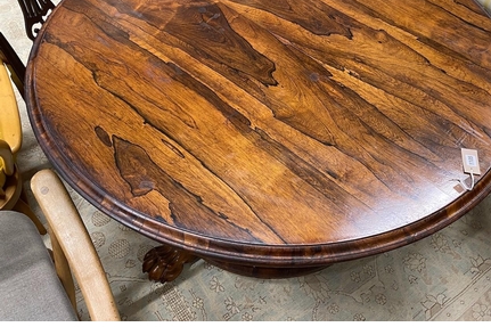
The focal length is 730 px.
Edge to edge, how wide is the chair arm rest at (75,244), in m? That'd be about 0.062 m.
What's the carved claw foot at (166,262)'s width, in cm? Somewhere near 10.3 cm.
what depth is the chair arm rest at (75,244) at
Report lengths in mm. Around 1490 mm.
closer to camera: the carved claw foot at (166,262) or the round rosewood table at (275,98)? Closer: the round rosewood table
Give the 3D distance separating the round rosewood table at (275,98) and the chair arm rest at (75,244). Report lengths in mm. 573 mm or so.
